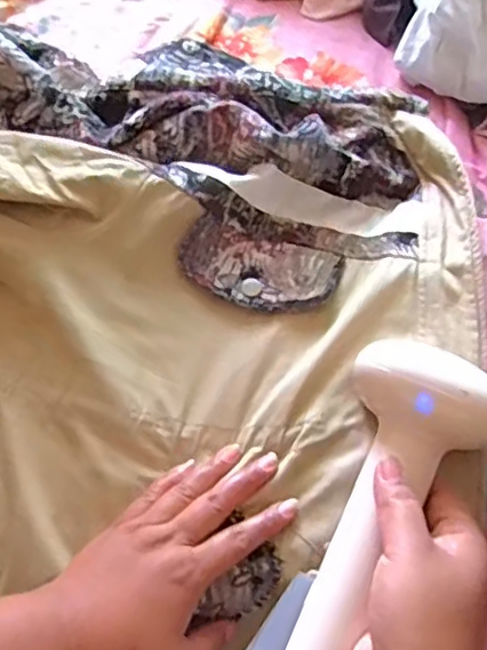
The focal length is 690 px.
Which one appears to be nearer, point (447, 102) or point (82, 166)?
point (82, 166)

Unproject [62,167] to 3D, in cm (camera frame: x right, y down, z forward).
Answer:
(-13.9, -12.2, 53.2)

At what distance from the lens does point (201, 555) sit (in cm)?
44.3

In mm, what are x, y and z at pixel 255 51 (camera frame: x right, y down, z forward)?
(13, -295, 730)

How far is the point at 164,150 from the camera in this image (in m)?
0.578

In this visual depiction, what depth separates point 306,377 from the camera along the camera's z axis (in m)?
0.505

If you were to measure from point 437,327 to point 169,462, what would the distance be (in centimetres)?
22.0

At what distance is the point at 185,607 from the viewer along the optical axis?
1.408 ft

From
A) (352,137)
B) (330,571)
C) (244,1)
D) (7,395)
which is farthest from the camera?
(244,1)

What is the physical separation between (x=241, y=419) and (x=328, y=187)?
224 millimetres

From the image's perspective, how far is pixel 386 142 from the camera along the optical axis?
1.980 ft

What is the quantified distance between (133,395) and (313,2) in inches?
20.42

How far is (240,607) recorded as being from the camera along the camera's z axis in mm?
465

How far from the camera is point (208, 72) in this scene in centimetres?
60.8

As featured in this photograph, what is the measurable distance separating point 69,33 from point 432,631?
675 millimetres

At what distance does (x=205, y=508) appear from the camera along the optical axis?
18.11 inches

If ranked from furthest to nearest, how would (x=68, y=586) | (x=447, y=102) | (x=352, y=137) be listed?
(x=447, y=102), (x=352, y=137), (x=68, y=586)

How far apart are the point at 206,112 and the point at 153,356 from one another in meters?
0.211

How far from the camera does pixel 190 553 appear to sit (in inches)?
17.41

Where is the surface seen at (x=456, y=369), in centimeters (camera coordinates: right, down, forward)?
(12.7, 2.6, 40.7)

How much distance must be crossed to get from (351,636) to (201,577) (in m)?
0.109

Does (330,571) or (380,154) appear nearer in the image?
(330,571)

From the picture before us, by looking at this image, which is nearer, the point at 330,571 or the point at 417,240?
the point at 330,571
